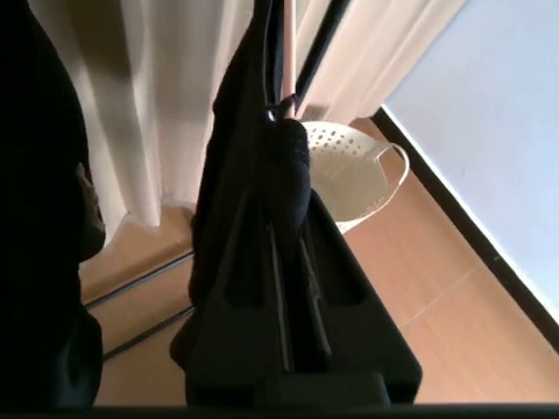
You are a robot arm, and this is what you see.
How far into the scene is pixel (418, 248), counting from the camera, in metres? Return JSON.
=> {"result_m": 1.55}
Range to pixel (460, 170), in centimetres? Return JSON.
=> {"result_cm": 155}
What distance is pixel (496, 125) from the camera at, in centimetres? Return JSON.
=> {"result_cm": 136}
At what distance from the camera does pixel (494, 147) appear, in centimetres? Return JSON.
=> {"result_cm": 139}
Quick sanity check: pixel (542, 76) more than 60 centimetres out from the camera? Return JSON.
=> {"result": true}
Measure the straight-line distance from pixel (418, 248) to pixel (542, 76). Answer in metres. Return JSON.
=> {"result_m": 0.71}
